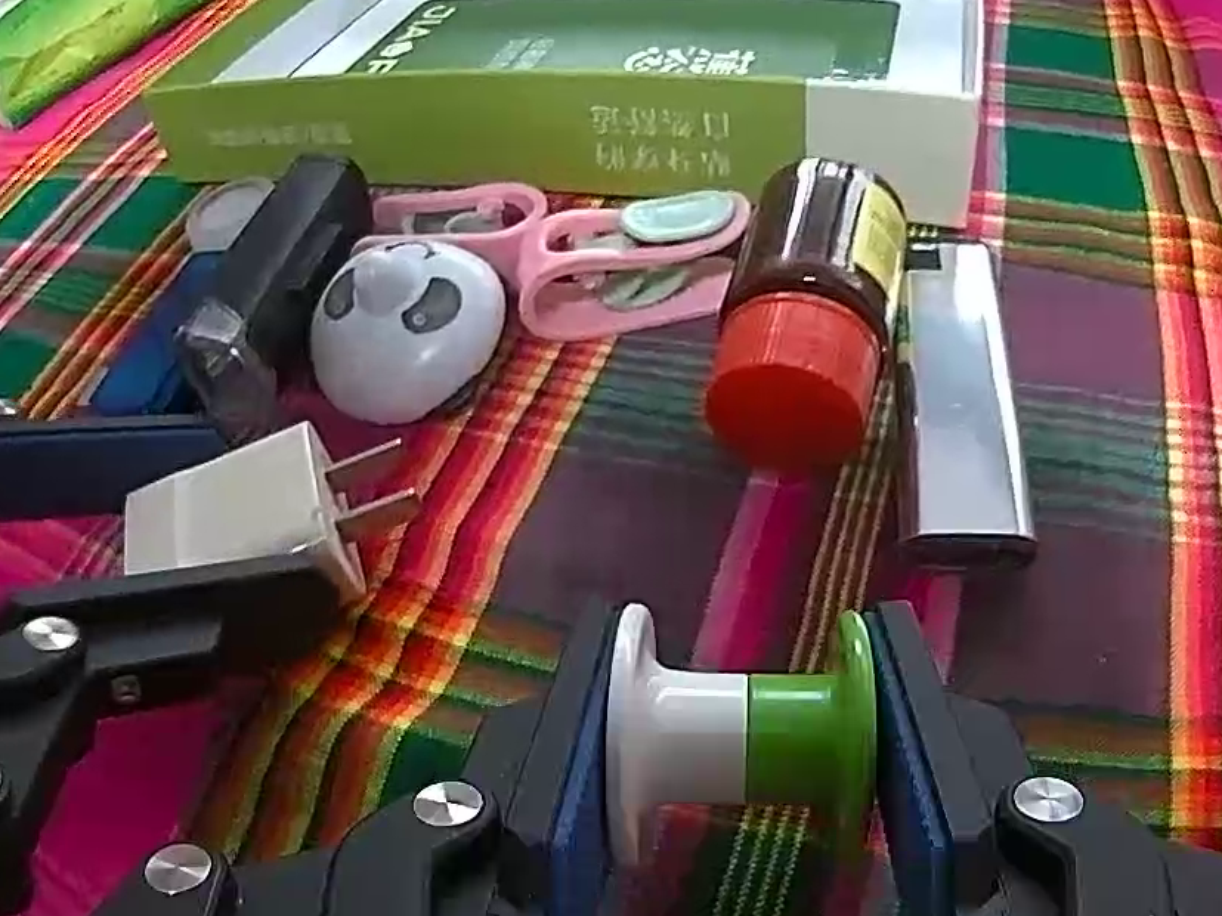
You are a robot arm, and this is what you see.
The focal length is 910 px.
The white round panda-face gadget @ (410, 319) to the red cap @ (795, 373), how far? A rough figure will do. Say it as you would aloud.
seventy-nine millimetres
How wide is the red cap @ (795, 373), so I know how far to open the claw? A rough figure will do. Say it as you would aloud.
twenty-six millimetres
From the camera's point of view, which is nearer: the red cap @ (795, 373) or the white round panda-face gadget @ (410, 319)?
the red cap
